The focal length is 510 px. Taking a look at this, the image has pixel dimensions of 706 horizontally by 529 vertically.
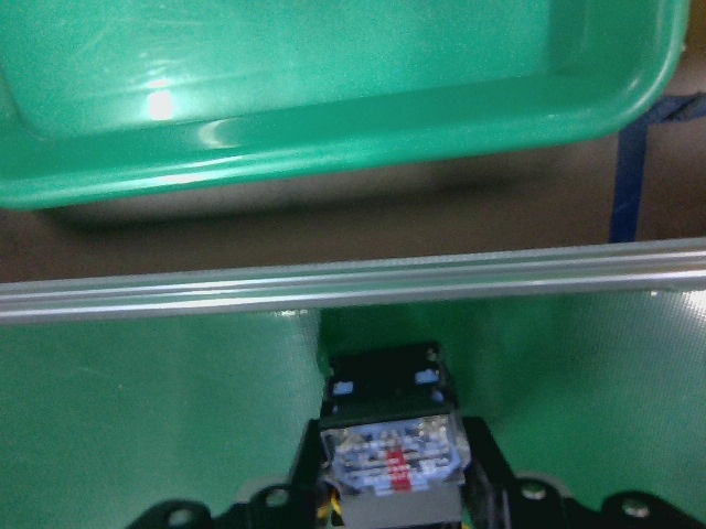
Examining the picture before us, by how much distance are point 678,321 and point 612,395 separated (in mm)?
28

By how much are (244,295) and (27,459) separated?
0.103 meters

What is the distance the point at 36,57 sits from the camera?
18.6 centimetres

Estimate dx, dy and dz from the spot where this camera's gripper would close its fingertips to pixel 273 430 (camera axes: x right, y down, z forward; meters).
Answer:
(-0.038, -0.005, 0.004)

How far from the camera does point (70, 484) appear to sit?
0.178m

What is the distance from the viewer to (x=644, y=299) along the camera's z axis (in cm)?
13.7

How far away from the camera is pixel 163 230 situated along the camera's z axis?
0.211 metres

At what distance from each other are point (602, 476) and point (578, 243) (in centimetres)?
8.8

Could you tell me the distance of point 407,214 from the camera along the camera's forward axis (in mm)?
202

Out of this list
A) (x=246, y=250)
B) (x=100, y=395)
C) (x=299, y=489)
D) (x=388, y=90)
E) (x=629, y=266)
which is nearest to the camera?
(x=299, y=489)

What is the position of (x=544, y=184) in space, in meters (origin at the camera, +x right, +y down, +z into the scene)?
(0.072, -0.030, 0.195)

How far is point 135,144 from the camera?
0.615 feet

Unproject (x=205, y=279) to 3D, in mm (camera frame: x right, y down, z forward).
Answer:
(-46, 5, 158)

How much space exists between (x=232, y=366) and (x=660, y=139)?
16.9 centimetres

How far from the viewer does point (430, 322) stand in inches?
5.72

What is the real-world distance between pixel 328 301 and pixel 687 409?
0.109 m

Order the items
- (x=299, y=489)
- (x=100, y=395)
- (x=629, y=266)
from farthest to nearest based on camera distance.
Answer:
1. (x=100, y=395)
2. (x=629, y=266)
3. (x=299, y=489)

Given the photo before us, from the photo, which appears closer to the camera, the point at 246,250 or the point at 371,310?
the point at 371,310

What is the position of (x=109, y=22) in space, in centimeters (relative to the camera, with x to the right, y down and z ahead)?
(-8.6, -8.5, 18.0)

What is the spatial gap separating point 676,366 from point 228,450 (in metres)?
0.138

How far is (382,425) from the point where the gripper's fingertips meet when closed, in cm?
3.8

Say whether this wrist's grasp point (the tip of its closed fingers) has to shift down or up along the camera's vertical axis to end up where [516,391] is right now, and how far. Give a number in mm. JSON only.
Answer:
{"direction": "up", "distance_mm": 20}

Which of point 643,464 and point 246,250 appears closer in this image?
point 643,464

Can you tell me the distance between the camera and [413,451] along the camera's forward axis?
0.408ft

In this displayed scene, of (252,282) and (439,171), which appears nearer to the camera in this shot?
(252,282)

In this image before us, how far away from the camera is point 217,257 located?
21.5cm

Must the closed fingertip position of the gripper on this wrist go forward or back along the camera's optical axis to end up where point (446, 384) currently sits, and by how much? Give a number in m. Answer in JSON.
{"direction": "back", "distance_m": 0.026}
